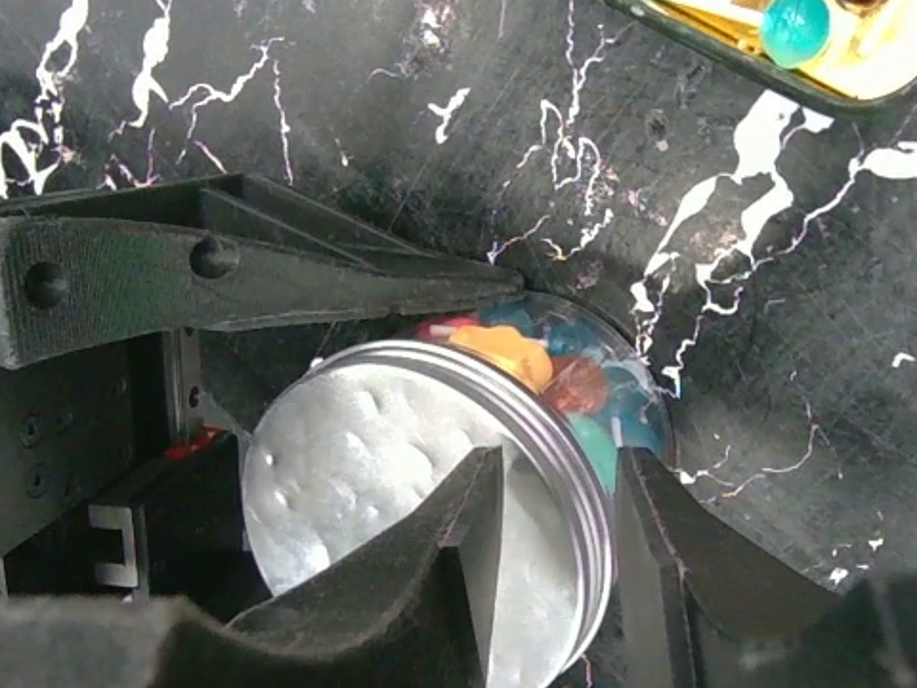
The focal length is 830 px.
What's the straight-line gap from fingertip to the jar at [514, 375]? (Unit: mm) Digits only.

21

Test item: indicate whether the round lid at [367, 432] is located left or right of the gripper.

left

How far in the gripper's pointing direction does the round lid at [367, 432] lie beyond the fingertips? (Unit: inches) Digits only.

0.5

